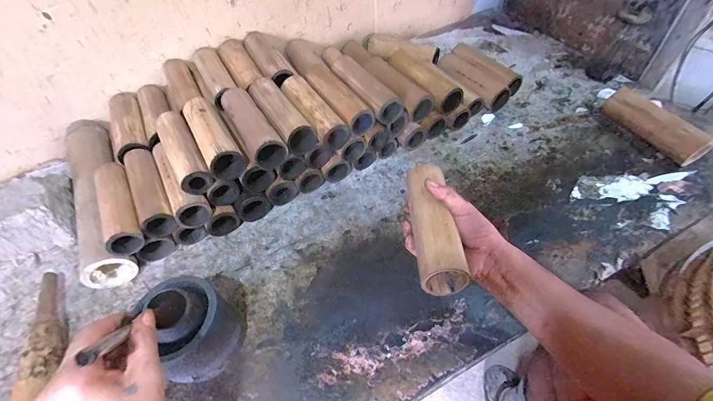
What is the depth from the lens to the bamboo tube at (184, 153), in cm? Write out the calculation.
Edges: (162, 113), (203, 194)
Real size across the view ≈ 15.1 cm
Size in the image = √((203 - 162)² + (194 - 113)²) = 91 px
Focal length ≈ 340 px
Distance from the camera = focal length · real size / size in the image = 340 · 15.1 / 91 = 56.4 cm
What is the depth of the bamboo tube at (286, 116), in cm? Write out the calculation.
Edges: (258, 78), (309, 152)
Real size across the view ≈ 15.9 cm
Size in the image = √((309 - 258)² + (152 - 78)²) = 90 px
Distance from the camera = focal length · real size / size in the image = 340 · 15.9 / 90 = 60.1 cm
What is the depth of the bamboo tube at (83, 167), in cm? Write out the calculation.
Edges: (93, 120), (110, 288)
Real size across the view ≈ 31.3 cm
Size in the image = √((110 - 93)² + (288 - 120)²) = 169 px
Distance from the camera = focal length · real size / size in the image = 340 · 31.3 / 169 = 63.0 cm
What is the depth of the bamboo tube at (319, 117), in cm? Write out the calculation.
Edges: (283, 80), (344, 145)
Real size across the view ≈ 16.1 cm
Size in the image = √((344 - 283)² + (145 - 80)²) = 89 px
Distance from the camera = focal length · real size / size in the image = 340 · 16.1 / 89 = 61.5 cm
